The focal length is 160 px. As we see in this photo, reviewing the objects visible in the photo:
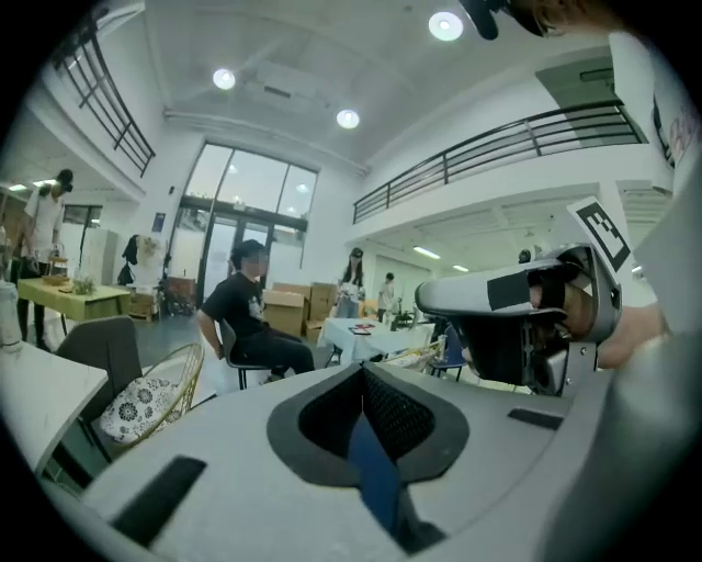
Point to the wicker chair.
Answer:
[155, 396]

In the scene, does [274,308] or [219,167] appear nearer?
[274,308]

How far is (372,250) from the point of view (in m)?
5.02

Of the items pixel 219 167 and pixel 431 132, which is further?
pixel 219 167

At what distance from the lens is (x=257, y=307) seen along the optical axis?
106.0cm

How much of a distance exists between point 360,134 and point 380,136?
0.51 metres

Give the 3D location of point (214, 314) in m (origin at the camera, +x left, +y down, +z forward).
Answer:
(0.894, 0.217, 0.848)

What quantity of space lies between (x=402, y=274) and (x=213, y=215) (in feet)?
18.79

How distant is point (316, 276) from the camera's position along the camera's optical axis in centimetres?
432.8

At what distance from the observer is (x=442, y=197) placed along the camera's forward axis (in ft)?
7.20

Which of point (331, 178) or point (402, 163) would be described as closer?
point (402, 163)

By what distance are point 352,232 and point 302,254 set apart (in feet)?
4.78

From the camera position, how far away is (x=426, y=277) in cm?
613.0

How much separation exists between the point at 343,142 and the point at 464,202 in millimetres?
3752

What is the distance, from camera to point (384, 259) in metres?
5.23

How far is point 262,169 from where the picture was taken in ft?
11.85

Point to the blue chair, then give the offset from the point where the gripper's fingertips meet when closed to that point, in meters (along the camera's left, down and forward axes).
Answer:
[451, 353], offset (-0.883, 0.642, 1.252)

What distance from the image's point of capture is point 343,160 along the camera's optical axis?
4.18 metres

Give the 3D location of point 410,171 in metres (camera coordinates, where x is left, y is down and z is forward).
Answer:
(-1.113, -2.227, 2.966)
